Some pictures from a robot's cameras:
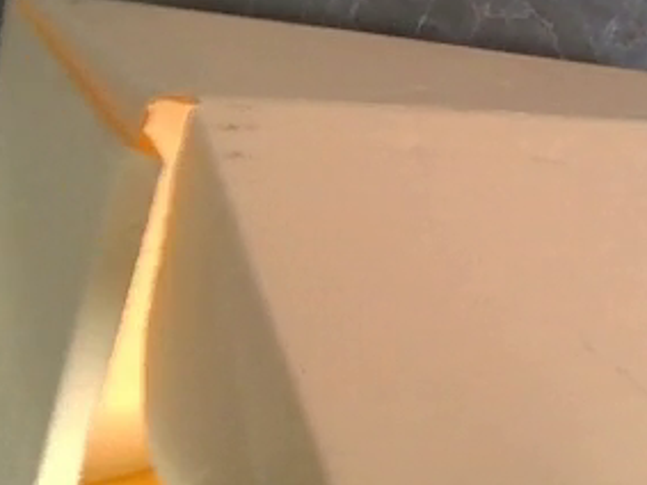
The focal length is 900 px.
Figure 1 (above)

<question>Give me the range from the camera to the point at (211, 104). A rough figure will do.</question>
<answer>0.10 m</answer>
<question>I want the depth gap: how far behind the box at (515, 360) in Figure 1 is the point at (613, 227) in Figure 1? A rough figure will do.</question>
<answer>0.02 m</answer>
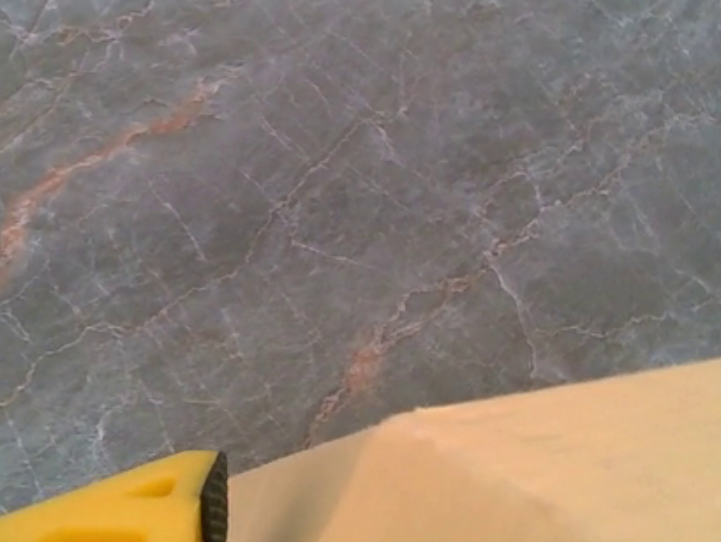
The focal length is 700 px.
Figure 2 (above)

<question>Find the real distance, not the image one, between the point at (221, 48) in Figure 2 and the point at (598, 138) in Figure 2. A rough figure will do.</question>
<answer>0.15 m</answer>
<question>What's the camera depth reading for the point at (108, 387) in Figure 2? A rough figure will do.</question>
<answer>0.19 m</answer>
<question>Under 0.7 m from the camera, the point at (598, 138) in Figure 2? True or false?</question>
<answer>True</answer>
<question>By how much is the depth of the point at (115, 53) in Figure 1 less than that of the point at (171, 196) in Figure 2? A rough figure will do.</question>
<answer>0.10 m</answer>
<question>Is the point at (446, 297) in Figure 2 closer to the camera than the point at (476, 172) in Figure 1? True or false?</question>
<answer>False</answer>
